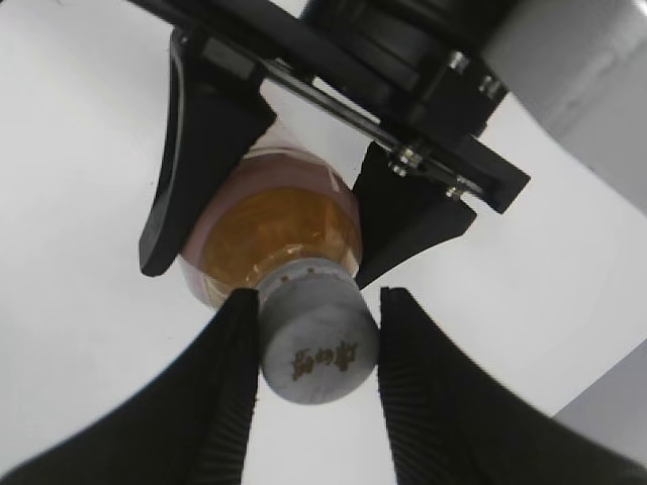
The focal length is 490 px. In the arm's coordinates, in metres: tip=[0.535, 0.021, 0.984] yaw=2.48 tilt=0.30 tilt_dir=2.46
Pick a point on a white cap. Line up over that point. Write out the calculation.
White cap: pixel (318, 343)
Where the gripper would land: (321, 328)
Gap right in the picture ≈ -0.003 m
Gap up in the picture ≈ 0.000 m
Picture right, in the arm's axes = (cos(yaw), sin(yaw)) = (cos(2.48), sin(2.48)) = (-0.789, 0.614)
Picture up, in the arm's axes = (-sin(yaw), cos(yaw)) = (-0.614, -0.789)
Move = gap right × picture right + gap up × picture up = -0.003 × (-0.789, 0.614) + 0.000 × (-0.614, -0.789) = (0.002, -0.002) m
Target = tip + move = (0.535, 0.021) + (0.002, -0.002) = (0.537, 0.019) m
Distance to move = √(0.002² + (-0.002)²) = 0.003 m
Lined up already (within 0.02 m)? 0.003 < 0.02, so yes
